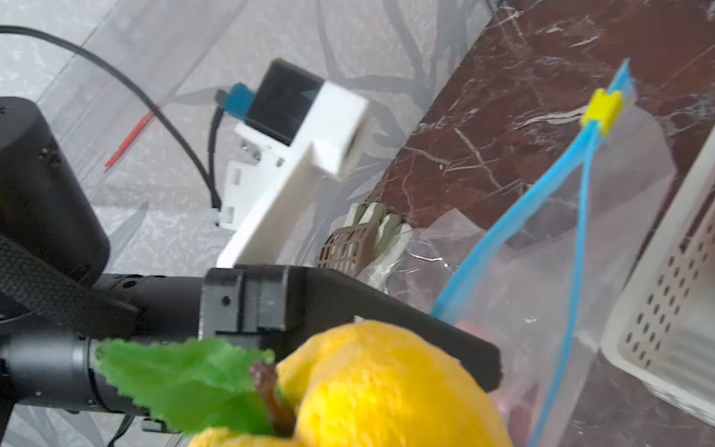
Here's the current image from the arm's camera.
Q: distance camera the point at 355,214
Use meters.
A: 0.671 m.
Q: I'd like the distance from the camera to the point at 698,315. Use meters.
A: 0.353 m.
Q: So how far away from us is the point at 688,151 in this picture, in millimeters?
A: 430 mm.
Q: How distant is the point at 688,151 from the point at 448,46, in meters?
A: 0.423 m.
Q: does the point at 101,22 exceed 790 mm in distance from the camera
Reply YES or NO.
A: NO.
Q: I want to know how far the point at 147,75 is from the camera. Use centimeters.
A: 53.4 cm.
